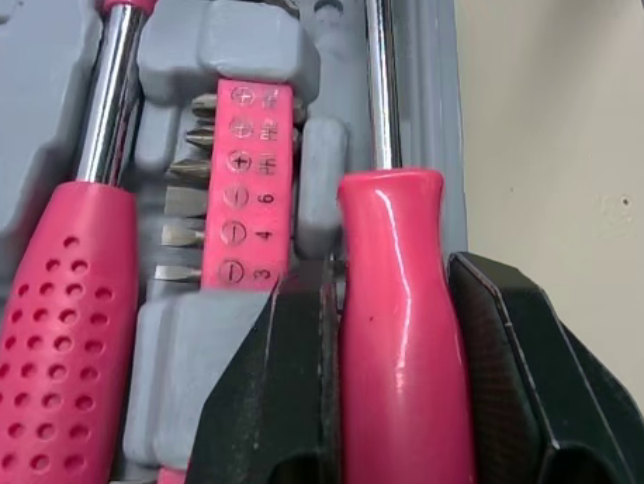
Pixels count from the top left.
Give me the depth of the screwdriver at <394, 346>. Roughly is fine. -> around 78 millimetres
Estimate the camera's range to the point at <333, 68>. Roughly is fine. -> around 126 millimetres
farther from camera: the point at <89, 322> than the point at <205, 21>? Yes or no? -> no
distance camera the point at <385, 147>
Roughly is fine. -> around 105 millimetres
what depth is the point at <246, 180> at
Roughly is fine. -> around 104 millimetres
Distance between the screwdriver at <394, 346> and the point at <128, 293> please
Roughly is fine. -> around 49 millimetres
Tell me the distance from the viewpoint to the point at <128, 293>. Roughly is fine. -> around 99 millimetres
